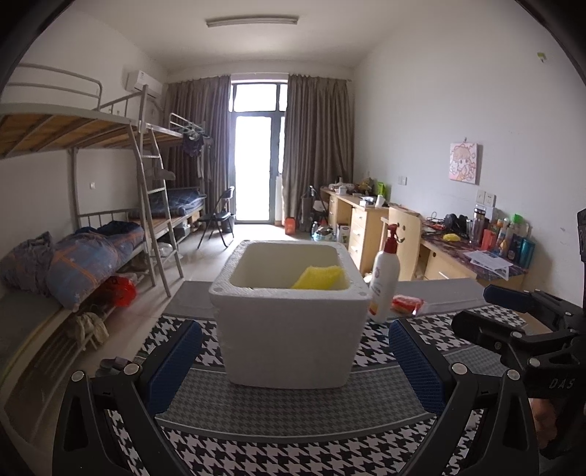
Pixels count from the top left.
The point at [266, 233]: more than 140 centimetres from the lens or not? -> yes
